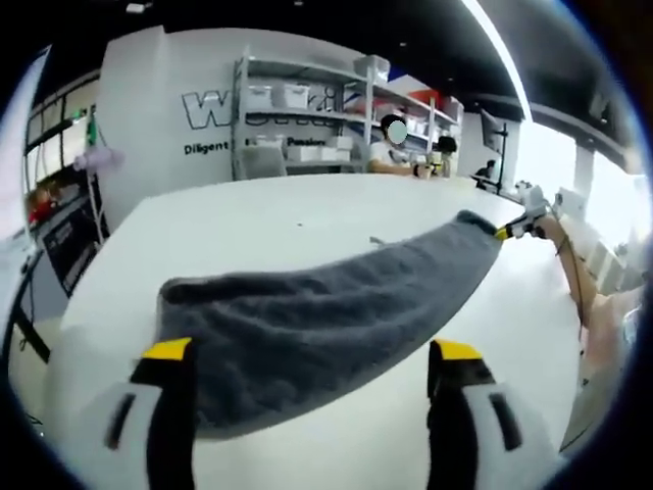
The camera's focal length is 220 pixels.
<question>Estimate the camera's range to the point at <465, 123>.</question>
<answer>Along the camera's viewing axis, the point at <465, 123> is 4.126 meters out.</answer>
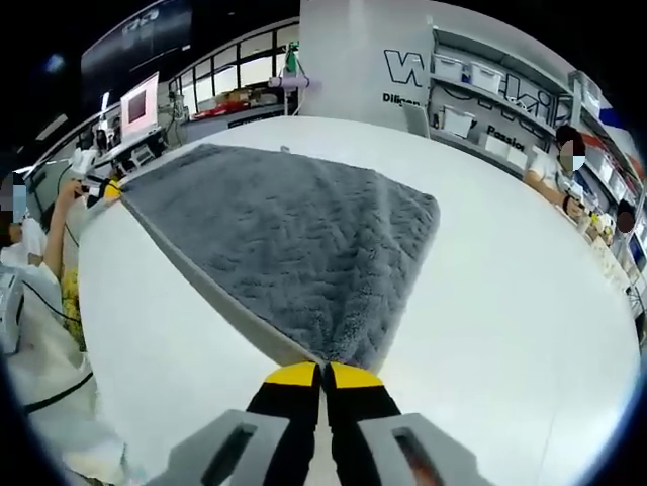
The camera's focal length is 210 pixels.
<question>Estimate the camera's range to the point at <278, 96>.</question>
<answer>Along the camera's viewing axis, the point at <278, 96> is 2.038 meters out.</answer>
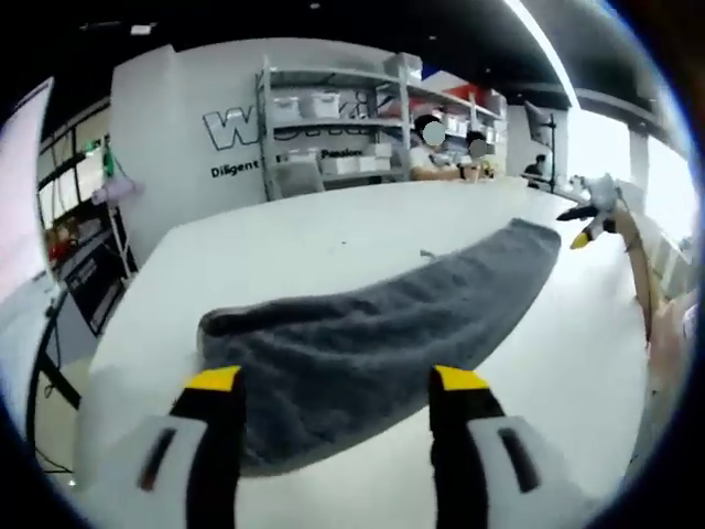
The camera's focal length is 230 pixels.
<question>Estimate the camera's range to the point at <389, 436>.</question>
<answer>Along the camera's viewing axis, the point at <389, 436> is 0.138 meters out.</answer>
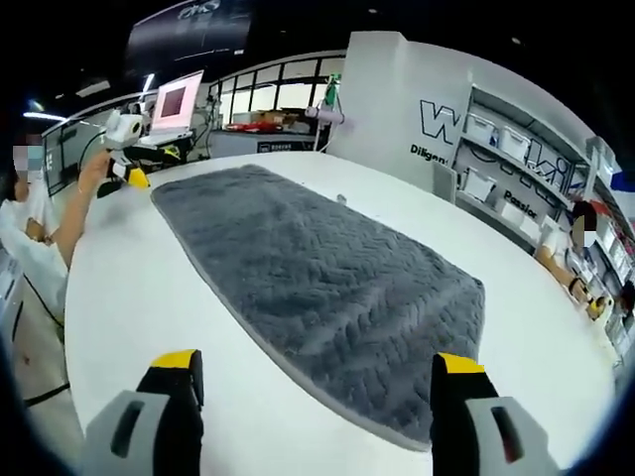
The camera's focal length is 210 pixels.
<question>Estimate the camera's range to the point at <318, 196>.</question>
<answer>Along the camera's viewing axis, the point at <318, 196> is 0.470 meters out.</answer>
